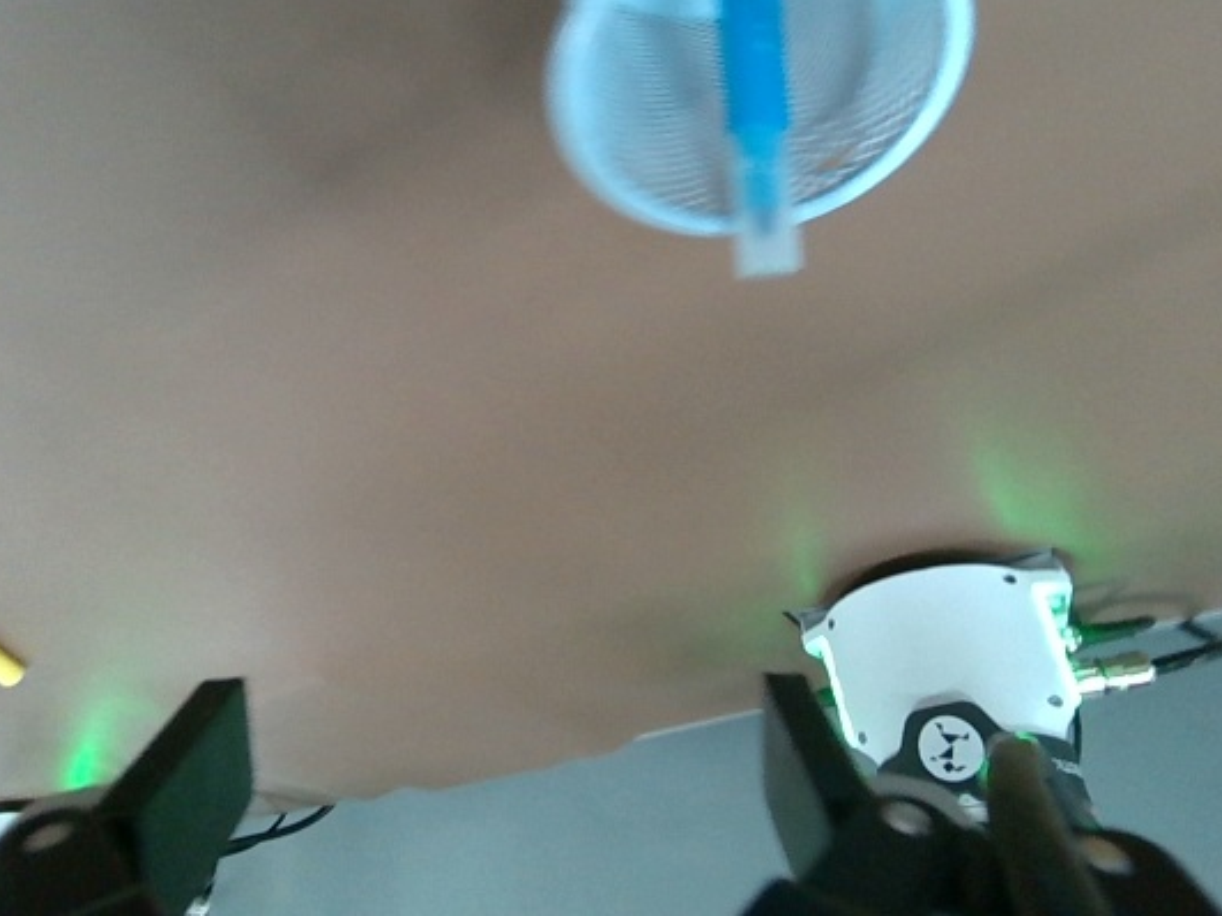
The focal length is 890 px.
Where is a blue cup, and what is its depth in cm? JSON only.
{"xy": [852, 42], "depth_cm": 22.9}
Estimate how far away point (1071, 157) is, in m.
0.331
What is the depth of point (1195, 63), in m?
0.301
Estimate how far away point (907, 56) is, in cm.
20.4
